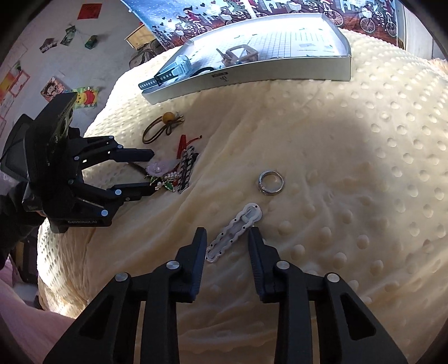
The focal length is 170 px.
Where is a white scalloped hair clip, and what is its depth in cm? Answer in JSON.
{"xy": [233, 232], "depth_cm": 12.4}
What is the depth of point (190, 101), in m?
0.229
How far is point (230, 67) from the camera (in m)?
0.173
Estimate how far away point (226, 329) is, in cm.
9.0
